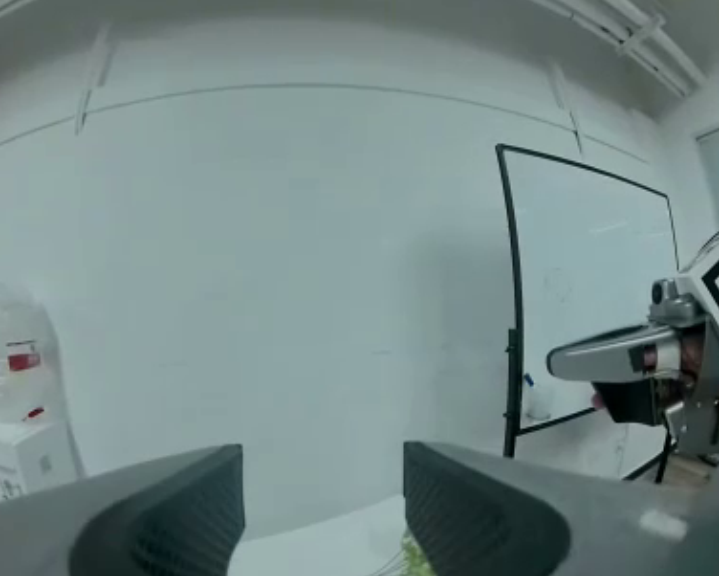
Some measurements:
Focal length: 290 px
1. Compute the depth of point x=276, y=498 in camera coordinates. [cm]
The camera is 86 centimeters from point x=276, y=498.
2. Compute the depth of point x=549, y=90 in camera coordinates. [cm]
The camera is 131 centimeters from point x=549, y=90.
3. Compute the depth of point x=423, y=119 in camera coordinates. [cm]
The camera is 111 centimeters from point x=423, y=119.
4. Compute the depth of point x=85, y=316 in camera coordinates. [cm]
The camera is 77 centimeters from point x=85, y=316.
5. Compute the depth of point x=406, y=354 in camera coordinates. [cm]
The camera is 101 centimeters from point x=406, y=354.
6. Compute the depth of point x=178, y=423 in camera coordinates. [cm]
The camera is 82 centimeters from point x=178, y=423.
